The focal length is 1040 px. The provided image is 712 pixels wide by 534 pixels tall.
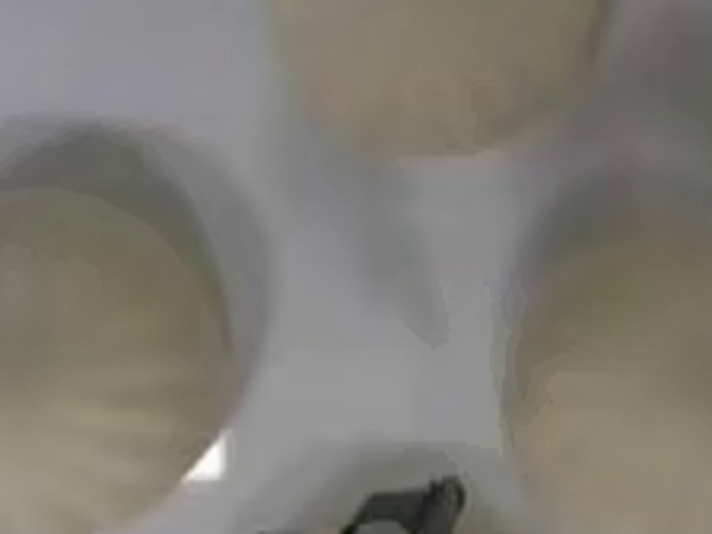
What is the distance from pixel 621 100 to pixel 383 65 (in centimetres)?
6.1

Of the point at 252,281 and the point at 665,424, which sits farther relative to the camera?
the point at 252,281

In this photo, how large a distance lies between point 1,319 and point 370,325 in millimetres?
82

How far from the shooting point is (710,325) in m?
0.24

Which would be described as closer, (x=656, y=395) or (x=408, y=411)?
(x=656, y=395)

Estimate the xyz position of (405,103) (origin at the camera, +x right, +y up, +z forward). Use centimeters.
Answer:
(1.3, 4.1, 26.5)

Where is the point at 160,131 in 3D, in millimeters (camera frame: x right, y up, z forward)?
(-45, 33, 272)

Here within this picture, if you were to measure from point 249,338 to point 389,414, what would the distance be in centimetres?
4.0

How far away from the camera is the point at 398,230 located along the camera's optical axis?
0.881 feet

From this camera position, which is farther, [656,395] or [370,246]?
[370,246]

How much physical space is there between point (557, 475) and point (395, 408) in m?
0.05

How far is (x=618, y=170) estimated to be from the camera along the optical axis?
26.0cm

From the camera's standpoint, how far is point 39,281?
0.25 meters

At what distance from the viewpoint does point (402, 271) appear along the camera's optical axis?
0.27 meters

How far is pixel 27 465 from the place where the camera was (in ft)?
0.79

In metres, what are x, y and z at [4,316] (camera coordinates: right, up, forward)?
(-0.071, -0.010, 0.243)

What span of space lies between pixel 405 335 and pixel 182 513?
71 mm

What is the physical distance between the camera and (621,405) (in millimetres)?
240

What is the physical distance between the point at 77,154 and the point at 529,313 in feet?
0.38

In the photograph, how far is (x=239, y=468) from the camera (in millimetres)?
276

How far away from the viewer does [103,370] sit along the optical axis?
0.24 metres
